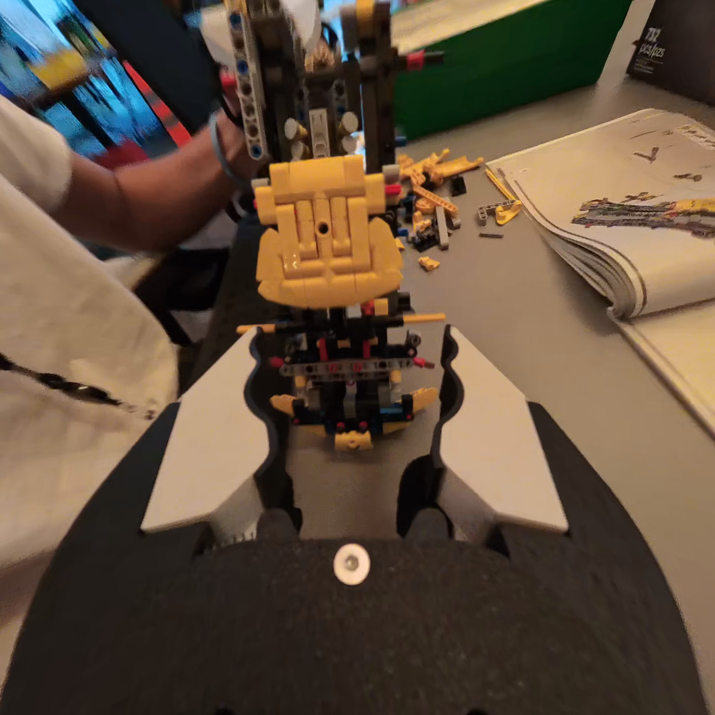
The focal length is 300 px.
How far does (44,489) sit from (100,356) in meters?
0.119

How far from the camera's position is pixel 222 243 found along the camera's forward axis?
0.437 m

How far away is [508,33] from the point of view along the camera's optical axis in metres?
0.354

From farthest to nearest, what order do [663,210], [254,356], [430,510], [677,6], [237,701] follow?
1. [677,6]
2. [663,210]
3. [254,356]
4. [430,510]
5. [237,701]

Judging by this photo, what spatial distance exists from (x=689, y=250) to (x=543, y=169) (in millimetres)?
199

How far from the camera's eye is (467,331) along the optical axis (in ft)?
0.849

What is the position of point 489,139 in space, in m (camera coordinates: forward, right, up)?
(0.404, 0.178, 0.294)

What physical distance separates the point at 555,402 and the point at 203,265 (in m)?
0.436

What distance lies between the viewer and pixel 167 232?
1.282 feet

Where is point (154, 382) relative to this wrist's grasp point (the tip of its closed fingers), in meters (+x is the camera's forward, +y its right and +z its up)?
(0.185, -0.228, -0.043)

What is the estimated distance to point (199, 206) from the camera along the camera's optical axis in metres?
0.373

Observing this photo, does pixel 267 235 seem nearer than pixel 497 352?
Yes

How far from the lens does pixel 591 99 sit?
1.281 ft

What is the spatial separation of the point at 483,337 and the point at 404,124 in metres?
0.368

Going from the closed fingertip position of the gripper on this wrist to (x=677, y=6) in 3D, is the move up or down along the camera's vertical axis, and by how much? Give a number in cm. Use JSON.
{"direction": "up", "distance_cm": 36.6}

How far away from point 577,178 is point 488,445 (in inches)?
15.04

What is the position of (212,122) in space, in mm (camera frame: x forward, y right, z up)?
(309, -149, 242)

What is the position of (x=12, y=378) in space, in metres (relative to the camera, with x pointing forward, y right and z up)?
(0.224, -0.258, -0.016)

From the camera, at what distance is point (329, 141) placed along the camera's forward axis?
0.467 ft

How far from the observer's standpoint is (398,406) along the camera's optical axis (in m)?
0.185

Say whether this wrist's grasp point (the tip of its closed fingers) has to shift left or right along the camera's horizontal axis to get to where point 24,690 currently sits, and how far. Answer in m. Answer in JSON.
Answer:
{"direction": "left", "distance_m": 0.044}

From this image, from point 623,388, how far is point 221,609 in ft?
0.842

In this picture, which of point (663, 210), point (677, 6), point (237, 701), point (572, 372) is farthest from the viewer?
point (677, 6)

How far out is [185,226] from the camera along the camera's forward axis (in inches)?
15.42

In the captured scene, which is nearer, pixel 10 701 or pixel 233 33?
pixel 10 701

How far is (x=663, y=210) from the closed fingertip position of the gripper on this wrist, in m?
0.292

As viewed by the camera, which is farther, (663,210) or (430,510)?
(663,210)
